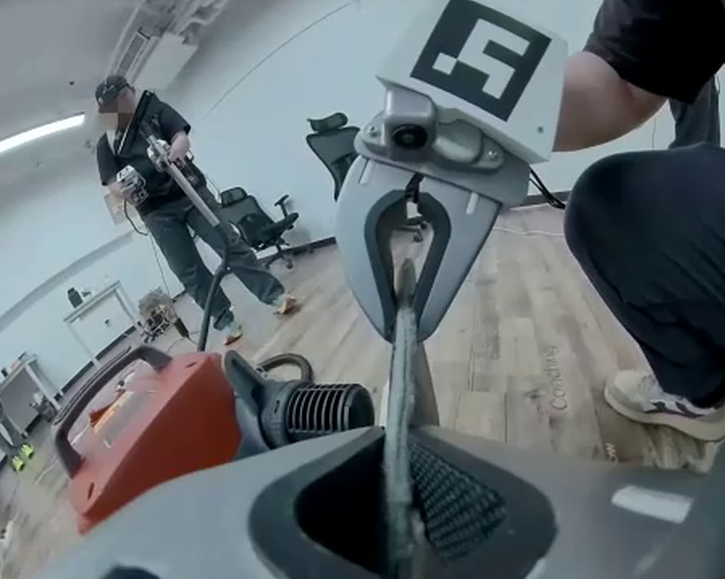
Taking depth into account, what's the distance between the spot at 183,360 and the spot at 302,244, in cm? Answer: 301.0 centimeters
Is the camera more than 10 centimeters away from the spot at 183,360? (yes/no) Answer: yes
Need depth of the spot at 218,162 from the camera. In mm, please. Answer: 3024 millimeters
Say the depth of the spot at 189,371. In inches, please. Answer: 7.0 inches
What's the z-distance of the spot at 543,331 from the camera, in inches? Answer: 25.5 inches
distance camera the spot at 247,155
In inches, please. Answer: 109.5 inches
